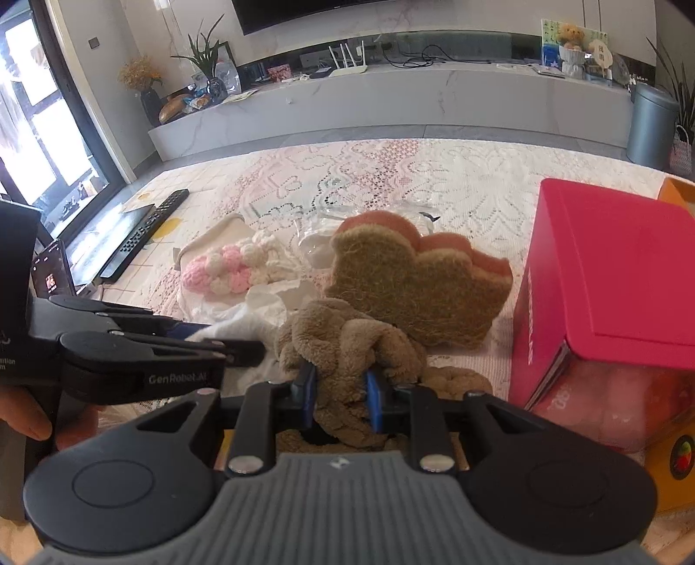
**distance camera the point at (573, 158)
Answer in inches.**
approx. 14.1in

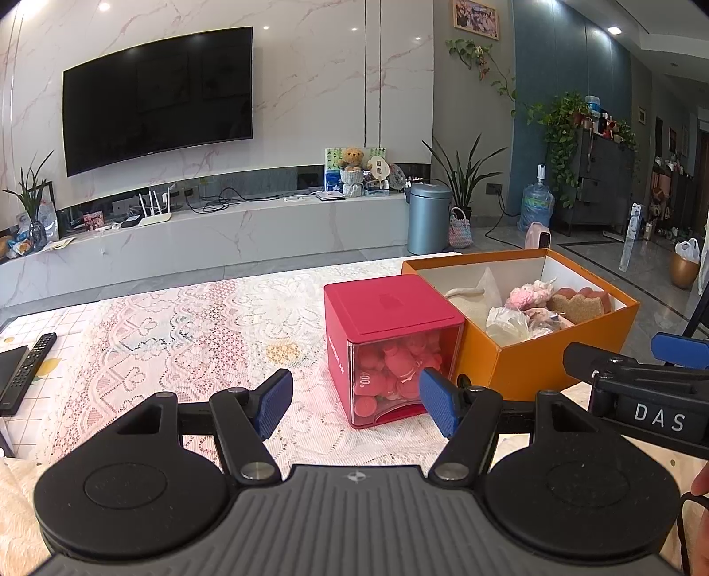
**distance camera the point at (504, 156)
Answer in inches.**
approx. 88.3in

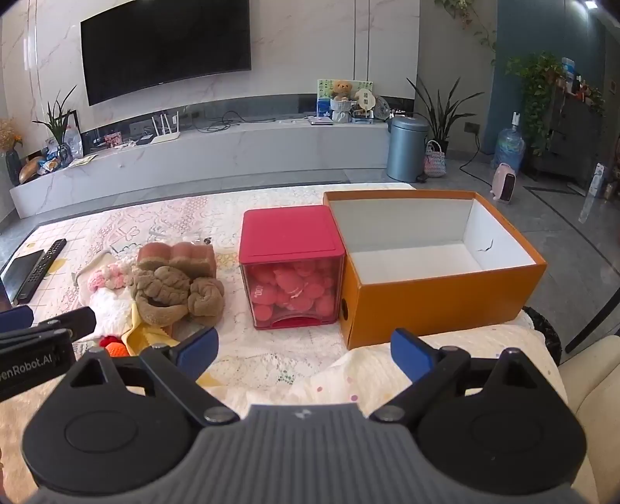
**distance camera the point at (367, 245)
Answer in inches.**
approx. 19.8in

